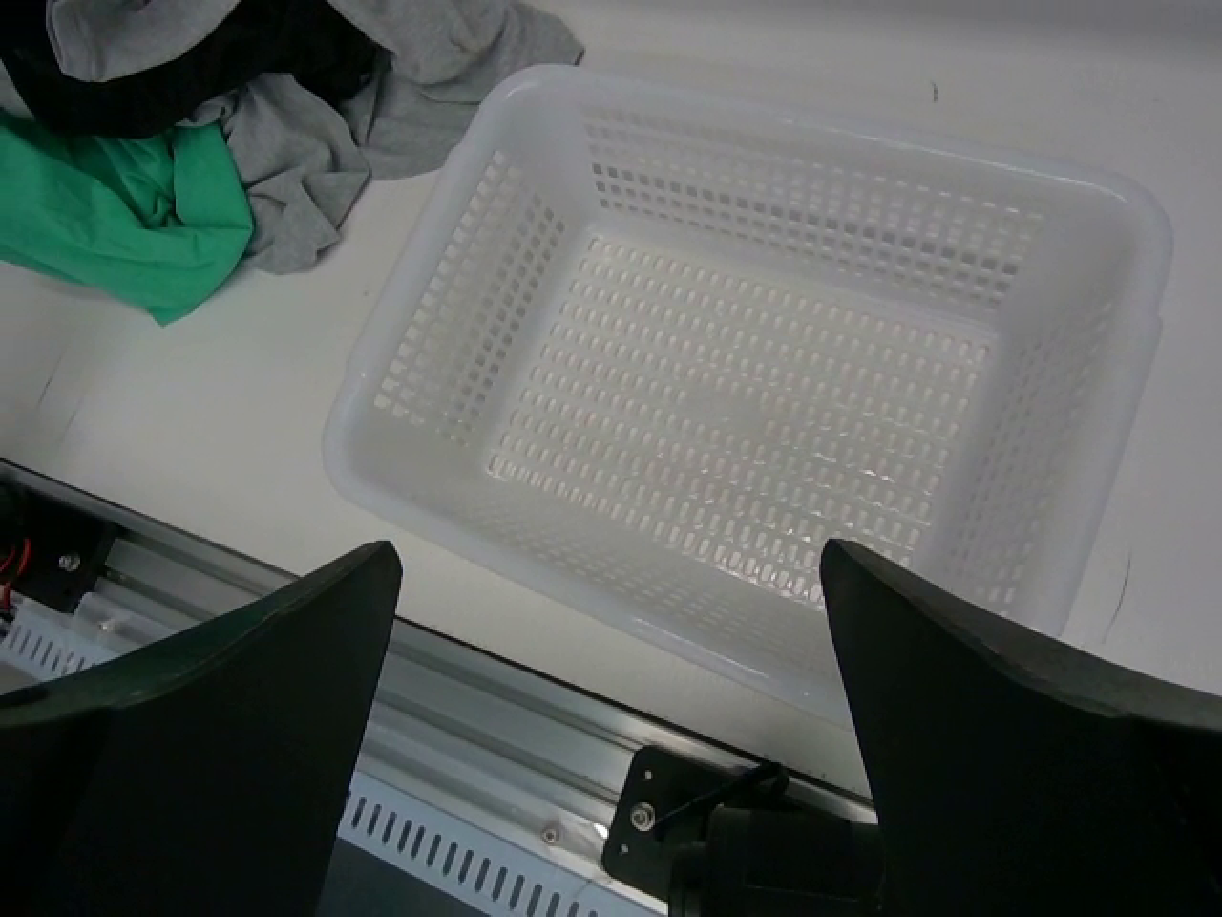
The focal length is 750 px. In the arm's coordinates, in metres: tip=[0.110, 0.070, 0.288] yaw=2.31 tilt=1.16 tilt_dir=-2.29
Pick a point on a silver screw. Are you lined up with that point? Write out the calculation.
Silver screw: at (642, 816)
Going straight down, the gripper lands at: (717, 619)
Gap right in the image ≈ -0.051 m
Gap up in the image ≈ -0.098 m
Image right, in the arm's axes = (cos(yaw), sin(yaw)) = (cos(2.31), sin(2.31)) = (-0.674, 0.739)
Image up, in the arm's axes = (-sin(yaw), cos(yaw)) = (-0.739, -0.674)
Move = gap right × image right + gap up × image up = -0.051 × (-0.674, 0.739) + (-0.098) × (-0.739, -0.674) = (0.107, 0.028) m
Target = tip + move = (0.110, 0.070) + (0.107, 0.028) = (0.217, 0.098) m
Length of the move = √(0.107² + 0.028²) = 0.111 m
Lined up (within 0.02 m)? 0.111 ≥ 0.02, so no
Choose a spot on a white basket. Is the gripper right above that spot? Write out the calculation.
White basket: at (690, 335)
Going straight down, the gripper lands at: (717, 619)
Gap right in the image ≈ -0.020 m
Gap up in the image ≈ 0.179 m
Image right, in the arm's axes = (cos(yaw), sin(yaw)) = (cos(2.31), sin(2.31)) = (-0.674, 0.739)
Image up, in the arm's axes = (-sin(yaw), cos(yaw)) = (-0.739, -0.674)
Move = gap right × image right + gap up × image up = -0.020 × (-0.674, 0.739) + 0.179 × (-0.739, -0.674) = (-0.119, -0.135) m
Target = tip + move = (0.110, 0.070) + (-0.119, -0.135) = (-0.009, -0.065) m
Length of the move = √((-0.119)² + (-0.135)²) = 0.180 m
Lined up (within 0.02 m)? 0.180 ≥ 0.02, so no
